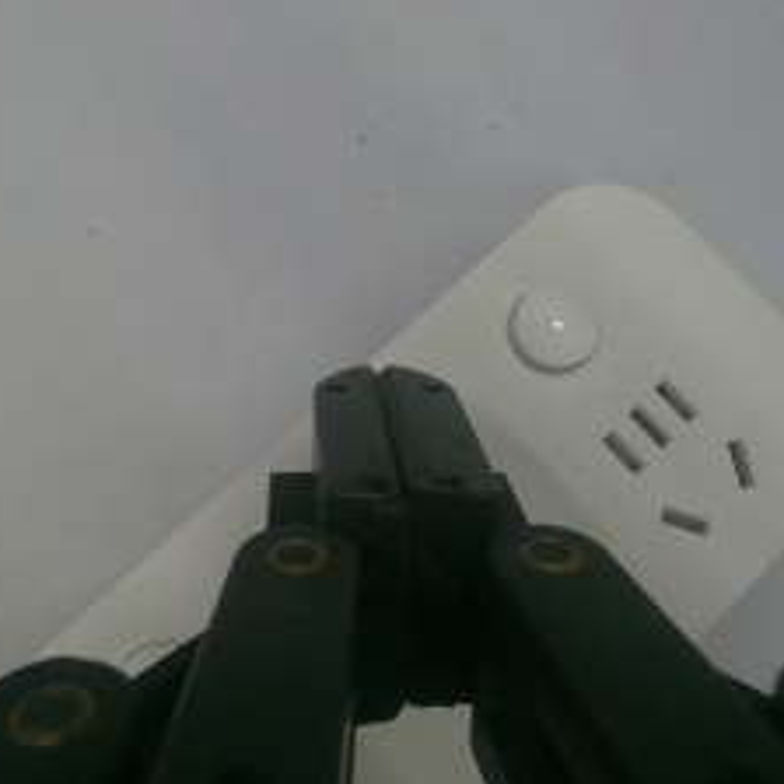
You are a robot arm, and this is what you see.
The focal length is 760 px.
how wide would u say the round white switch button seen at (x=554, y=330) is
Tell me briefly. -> The round white switch button seen at (x=554, y=330): about 1.5 centimetres.
